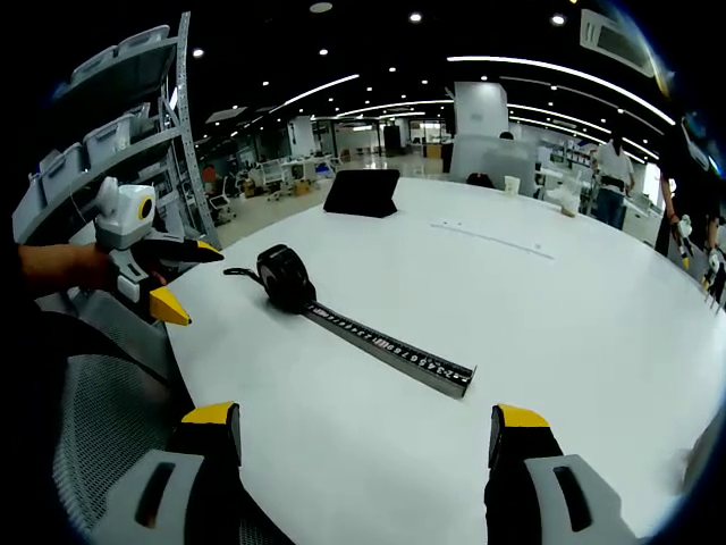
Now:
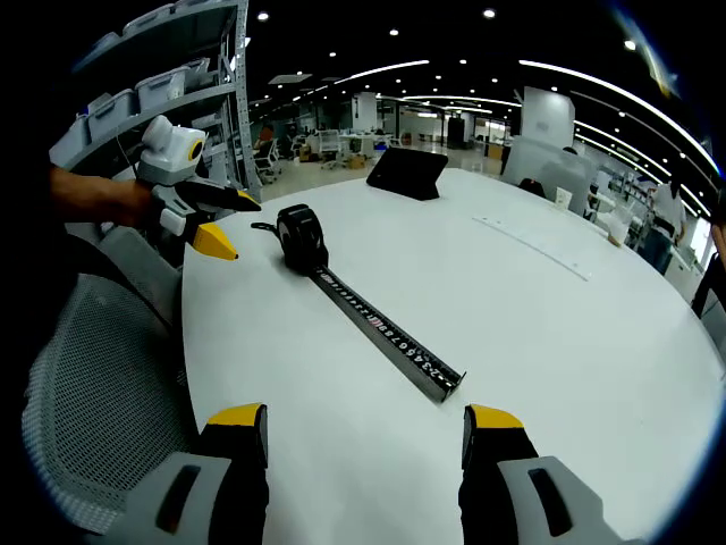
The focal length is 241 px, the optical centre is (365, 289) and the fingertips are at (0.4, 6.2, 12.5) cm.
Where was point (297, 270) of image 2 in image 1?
[287, 310]
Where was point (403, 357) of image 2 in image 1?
[417, 368]
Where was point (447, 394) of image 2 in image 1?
[466, 389]
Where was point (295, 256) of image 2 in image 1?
[282, 296]
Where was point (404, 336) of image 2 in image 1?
[412, 350]
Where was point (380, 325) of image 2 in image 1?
[387, 345]
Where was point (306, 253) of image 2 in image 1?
[292, 292]
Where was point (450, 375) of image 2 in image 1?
[463, 372]
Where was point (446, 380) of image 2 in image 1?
[462, 377]
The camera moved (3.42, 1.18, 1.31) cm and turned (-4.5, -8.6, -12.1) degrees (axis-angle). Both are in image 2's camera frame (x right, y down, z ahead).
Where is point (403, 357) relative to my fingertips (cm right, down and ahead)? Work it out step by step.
Same point in image 1: (417, 368)
Lens distortion: small
Corrected for the turn = (417, 368) rotated by (4.5, 8.6, 12.1) degrees = (438, 363)
Shift in x = 438 - 403 = 35 px
Pixels from centre = 438 - 365 = 73 px
Depth = (focal length * move right - pixels from centre * move ahead) / shift = (241 * 3.42 - 73 * 1.31) / 35 = (824.22 - 95.63) / 35 = 728.59 / 35 = 20.8 cm
Right of the camera ~ 3.4 cm
Down from the camera ~ 6.1 cm
From the fingertips = (right, down, depth) - fingertips = (3.4, 6.1, 20.8) - (0.4, 6.2, 12.5) = (3.0, -0.1, 8.3) cm
Between the fingers? no
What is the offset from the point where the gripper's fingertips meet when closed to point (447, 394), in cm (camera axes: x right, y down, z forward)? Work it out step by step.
Same point in image 1: (466, 389)
Lens distortion: noticeable, but triangulation still works here
Corrected for the turn = (466, 389) rotated by (4.5, 8.6, 12.1) degrees = (484, 397)
Shift in x = 484 - 447 = 37 px
Pixels from centre = 484 - 365 = 119 px
Depth = (focal length * move right - pixels from centre * move ahead) / shift = (241 * 3.42 - 119 * 1.31) / 37 = (824.22 - 155.89) / 37 = 668.33 / 37 = 18.1 cm
Right of the camera ~ 6.9 cm
Down from the camera ~ 8.9 cm
From the fingertips = (right, down, depth) - fingertips = (6.9, 8.9, 18.1) - (0.4, 6.2, 12.5) = (6.5, 2.7, 5.6) cm
Between the fingers? no
